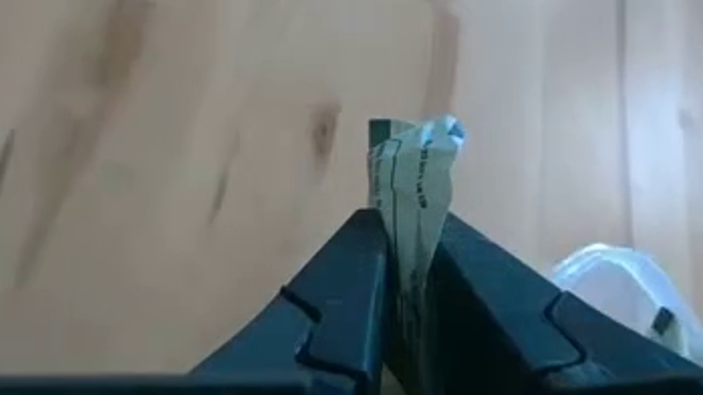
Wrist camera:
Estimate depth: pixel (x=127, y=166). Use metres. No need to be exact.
0.17 m
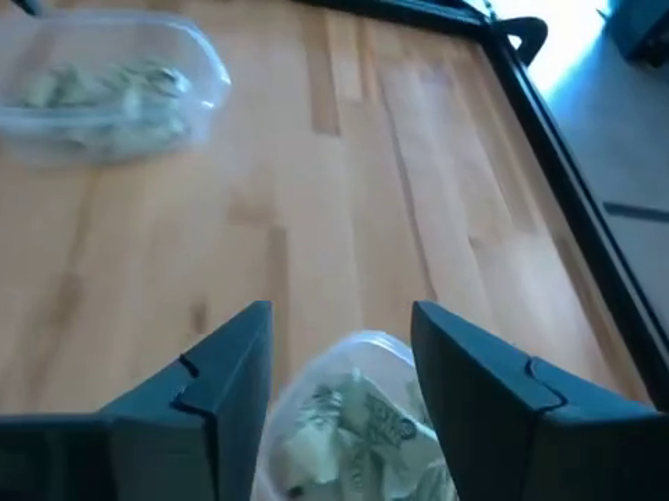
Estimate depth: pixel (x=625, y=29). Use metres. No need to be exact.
2.99 m
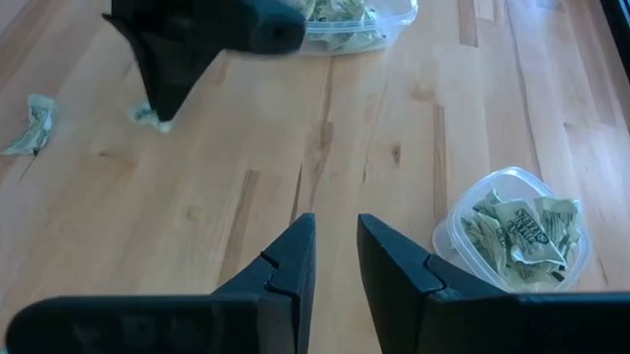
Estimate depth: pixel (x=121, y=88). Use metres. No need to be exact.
0.29 m
